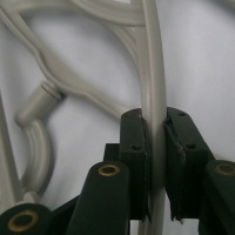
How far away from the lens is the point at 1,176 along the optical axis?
0.124 meters

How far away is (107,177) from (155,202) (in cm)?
2.8

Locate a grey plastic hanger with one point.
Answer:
[152,85]

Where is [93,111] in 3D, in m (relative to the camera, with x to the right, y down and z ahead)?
(-0.013, -0.004, 0.143)

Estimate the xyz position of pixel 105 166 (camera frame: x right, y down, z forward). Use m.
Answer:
(-0.003, 0.014, 0.073)

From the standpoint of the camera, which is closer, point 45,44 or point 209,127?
point 209,127

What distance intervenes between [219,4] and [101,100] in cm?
8.8

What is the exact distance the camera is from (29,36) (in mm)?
152

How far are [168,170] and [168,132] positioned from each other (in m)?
0.013

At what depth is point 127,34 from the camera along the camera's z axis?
0.130 meters

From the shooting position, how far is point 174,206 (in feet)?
0.260

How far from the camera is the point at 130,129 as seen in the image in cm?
8.8

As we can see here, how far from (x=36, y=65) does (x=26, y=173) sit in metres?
0.063

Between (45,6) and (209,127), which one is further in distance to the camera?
(45,6)

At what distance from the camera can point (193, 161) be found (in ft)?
0.235

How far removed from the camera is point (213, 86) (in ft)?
0.444

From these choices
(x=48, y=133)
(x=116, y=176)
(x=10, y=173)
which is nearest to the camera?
(x=116, y=176)

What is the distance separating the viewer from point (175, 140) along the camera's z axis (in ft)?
0.269
